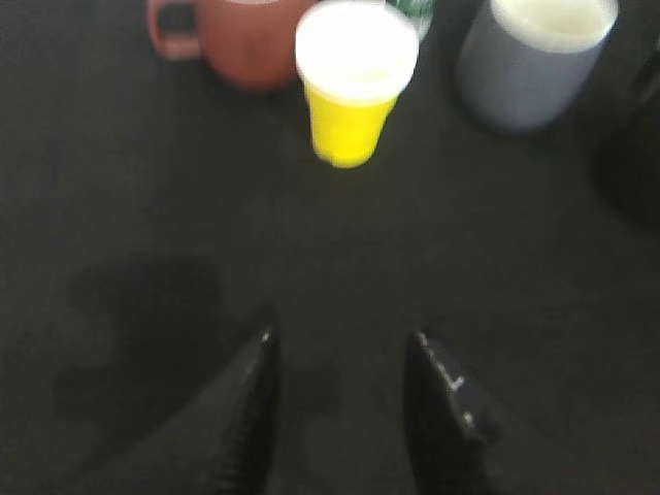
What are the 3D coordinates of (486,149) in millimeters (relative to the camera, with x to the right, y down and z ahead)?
(115, -60, 374)

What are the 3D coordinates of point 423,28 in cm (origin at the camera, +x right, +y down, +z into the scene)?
(7.4, -16.0, 40.4)

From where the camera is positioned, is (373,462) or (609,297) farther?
(609,297)

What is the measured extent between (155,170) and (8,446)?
18.0cm

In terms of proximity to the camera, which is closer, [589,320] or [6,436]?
[6,436]

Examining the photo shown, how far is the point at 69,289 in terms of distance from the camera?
0.305m

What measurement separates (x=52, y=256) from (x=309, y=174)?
0.560 ft

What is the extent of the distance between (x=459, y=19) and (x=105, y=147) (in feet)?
1.008

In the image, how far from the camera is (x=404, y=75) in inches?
11.82

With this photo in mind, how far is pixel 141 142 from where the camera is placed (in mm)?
358

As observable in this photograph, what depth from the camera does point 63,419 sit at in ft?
0.891

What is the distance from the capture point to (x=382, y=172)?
1.178 ft

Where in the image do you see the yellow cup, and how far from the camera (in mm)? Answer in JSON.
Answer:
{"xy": [351, 87], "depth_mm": 293}

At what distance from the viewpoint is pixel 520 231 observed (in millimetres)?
343

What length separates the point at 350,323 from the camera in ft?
1.004

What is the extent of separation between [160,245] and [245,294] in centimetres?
6.4

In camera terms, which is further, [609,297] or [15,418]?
[609,297]

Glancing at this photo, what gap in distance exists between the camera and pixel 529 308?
0.318m
